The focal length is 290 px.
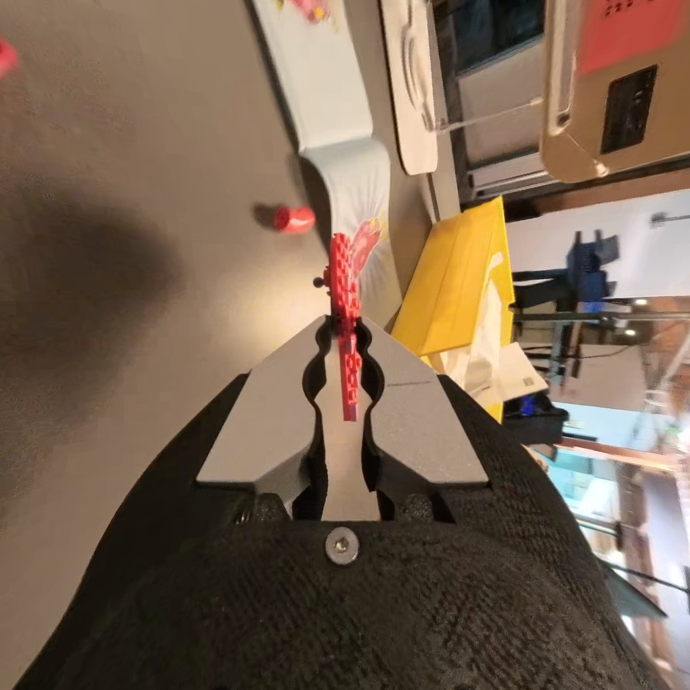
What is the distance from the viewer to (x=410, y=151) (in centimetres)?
37.9

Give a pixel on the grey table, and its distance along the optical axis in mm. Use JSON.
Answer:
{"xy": [149, 187], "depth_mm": 134}

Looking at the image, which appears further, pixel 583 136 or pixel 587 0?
pixel 583 136

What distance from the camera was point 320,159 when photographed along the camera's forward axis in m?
0.217

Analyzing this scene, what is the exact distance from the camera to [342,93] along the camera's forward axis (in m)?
0.249

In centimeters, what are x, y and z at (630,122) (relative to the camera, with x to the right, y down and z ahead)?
(32.2, -25.1, 32.6)

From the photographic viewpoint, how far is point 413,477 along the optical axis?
0.065 meters

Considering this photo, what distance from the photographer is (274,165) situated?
19.5 cm

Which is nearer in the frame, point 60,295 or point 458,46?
point 60,295

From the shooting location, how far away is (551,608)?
4.3 cm

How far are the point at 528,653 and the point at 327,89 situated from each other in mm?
317

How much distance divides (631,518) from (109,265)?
6899mm

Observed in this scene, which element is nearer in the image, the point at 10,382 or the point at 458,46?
the point at 10,382

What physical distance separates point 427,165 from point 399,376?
0.455 m

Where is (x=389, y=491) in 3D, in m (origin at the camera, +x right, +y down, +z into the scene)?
(0.012, 0.038, 0.076)

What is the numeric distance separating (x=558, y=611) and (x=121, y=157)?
193 mm

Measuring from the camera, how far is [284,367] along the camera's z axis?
0.327 ft

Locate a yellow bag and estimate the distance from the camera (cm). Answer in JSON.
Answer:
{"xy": [459, 276], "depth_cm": 35.7}

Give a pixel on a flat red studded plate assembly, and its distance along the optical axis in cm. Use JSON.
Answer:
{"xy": [345, 298], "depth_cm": 13.9}

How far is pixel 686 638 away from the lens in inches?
138.29
